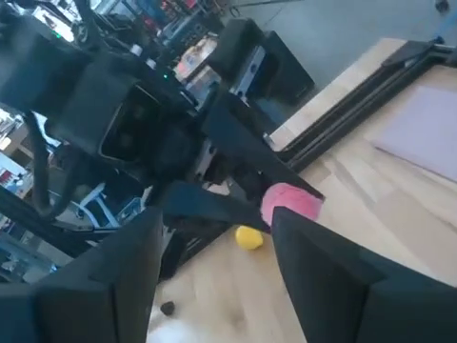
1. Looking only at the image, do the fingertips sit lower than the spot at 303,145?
yes
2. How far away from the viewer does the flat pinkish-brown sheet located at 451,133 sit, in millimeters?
394
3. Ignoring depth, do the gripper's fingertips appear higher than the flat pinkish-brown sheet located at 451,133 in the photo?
no
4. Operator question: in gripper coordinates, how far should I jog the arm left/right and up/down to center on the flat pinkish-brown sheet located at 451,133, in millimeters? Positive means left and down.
[-323, 37]
